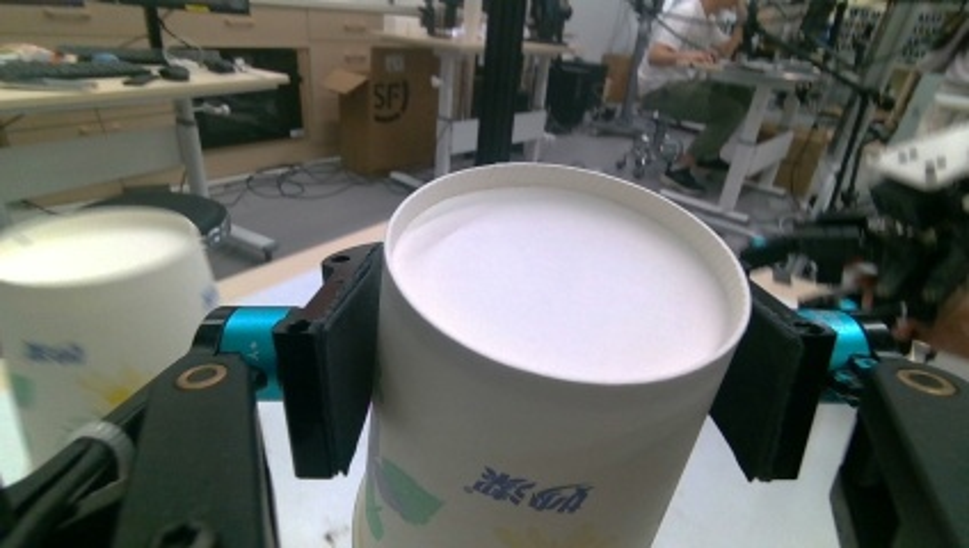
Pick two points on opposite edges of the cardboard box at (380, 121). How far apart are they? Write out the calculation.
Physical size ≈ 63.7 cm
Edge pixels: (380, 46), (380, 174)
Apparent size = 174 - 46 = 128 px
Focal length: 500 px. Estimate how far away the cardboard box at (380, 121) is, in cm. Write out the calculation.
Depth = focal length × physical size / apparent size = 500 × 63.7 / 128 = 248.8 cm
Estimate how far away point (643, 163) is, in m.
3.218
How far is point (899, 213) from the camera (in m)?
0.335
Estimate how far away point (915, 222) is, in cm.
32.4
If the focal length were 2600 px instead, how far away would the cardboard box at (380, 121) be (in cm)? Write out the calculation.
Depth = focal length × physical size / apparent size = 2600 × 63.7 / 128 = 1293.9 cm
